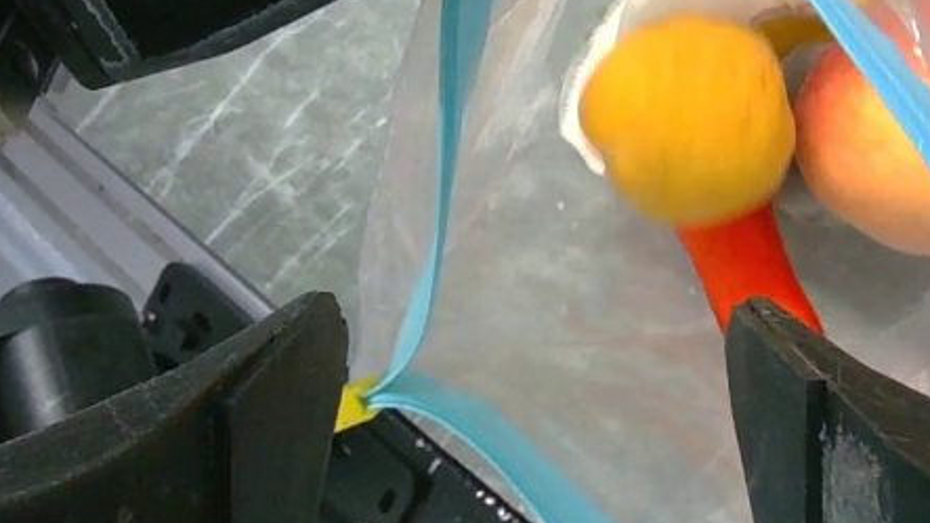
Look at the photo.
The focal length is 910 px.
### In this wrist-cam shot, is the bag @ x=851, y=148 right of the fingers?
yes

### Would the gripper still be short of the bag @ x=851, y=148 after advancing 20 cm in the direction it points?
no

